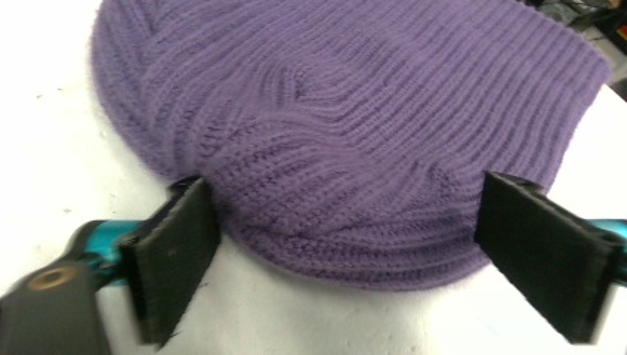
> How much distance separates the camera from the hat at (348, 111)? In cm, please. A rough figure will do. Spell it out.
thirteen centimetres
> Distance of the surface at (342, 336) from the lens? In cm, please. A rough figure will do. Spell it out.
ten centimetres
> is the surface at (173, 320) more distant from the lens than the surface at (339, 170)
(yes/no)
no
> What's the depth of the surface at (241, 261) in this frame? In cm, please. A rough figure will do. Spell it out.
ten centimetres
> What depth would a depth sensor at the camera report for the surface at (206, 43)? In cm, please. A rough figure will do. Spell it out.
eleven centimetres
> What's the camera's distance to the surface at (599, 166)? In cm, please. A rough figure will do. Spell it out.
eighteen centimetres
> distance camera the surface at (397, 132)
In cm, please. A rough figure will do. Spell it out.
thirteen centimetres
